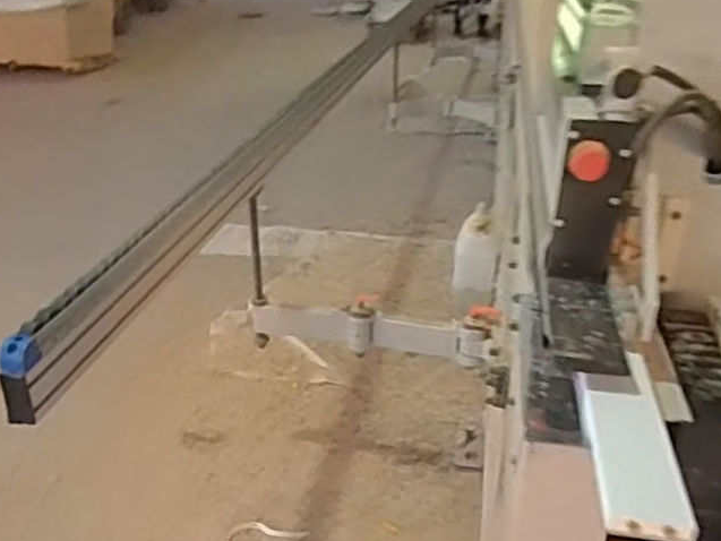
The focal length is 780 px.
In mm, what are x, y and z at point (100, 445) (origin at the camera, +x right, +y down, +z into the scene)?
(-792, 531, 2259)

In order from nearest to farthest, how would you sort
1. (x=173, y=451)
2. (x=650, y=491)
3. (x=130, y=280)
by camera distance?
(x=650, y=491)
(x=130, y=280)
(x=173, y=451)

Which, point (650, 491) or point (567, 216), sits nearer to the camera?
point (650, 491)

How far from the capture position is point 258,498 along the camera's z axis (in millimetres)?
2096

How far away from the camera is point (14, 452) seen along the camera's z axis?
7.380 ft

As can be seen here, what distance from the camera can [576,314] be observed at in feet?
3.265

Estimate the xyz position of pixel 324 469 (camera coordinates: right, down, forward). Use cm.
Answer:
(-10.8, 58.4, 223.0)

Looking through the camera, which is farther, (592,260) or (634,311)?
(592,260)

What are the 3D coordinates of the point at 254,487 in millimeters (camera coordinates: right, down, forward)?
(-303, 618, 2142)

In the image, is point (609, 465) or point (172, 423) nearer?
point (609, 465)

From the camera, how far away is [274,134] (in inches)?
77.01

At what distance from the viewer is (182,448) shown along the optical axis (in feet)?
7.457

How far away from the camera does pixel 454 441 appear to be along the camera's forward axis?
226.5 cm

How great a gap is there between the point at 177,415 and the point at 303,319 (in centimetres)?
62.4

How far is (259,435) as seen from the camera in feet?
7.779

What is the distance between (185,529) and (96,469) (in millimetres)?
389

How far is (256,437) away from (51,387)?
1337 mm

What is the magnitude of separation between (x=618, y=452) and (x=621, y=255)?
15.62 inches

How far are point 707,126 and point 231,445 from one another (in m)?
1.658

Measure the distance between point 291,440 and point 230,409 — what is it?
0.886ft

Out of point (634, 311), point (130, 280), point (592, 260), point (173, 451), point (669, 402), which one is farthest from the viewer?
point (173, 451)

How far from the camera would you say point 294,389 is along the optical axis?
2.593m

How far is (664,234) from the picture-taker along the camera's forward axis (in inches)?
46.41
